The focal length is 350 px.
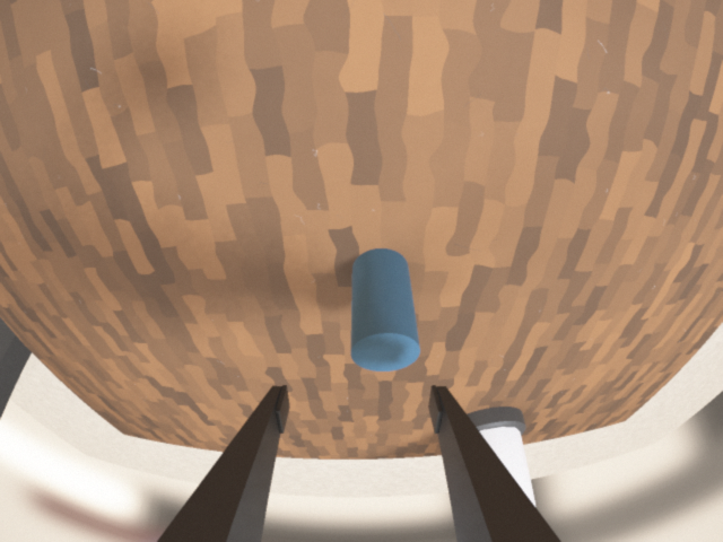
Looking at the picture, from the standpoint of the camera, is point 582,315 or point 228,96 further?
point 582,315

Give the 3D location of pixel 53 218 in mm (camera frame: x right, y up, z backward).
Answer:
(-192, 33, -159)

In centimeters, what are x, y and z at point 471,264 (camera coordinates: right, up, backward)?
(6.1, 0.3, -18.8)

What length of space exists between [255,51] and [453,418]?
0.149 meters

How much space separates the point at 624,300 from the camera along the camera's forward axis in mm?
213

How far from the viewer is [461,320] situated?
0.221 metres

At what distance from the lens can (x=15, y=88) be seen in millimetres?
101

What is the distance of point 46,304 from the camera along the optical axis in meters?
0.216

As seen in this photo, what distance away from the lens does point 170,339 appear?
238mm

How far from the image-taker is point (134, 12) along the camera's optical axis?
9.4cm

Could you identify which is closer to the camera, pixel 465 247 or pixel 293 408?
pixel 465 247

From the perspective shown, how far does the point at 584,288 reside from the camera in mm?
203

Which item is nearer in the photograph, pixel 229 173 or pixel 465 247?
pixel 229 173

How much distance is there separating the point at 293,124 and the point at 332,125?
0.016m

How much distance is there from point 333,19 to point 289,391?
271 mm

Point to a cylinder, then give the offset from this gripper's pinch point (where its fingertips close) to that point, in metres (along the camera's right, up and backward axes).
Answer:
(383, 312), offset (0.010, 0.030, -0.021)

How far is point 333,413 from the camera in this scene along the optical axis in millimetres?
318

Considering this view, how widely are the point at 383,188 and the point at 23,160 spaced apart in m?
0.210
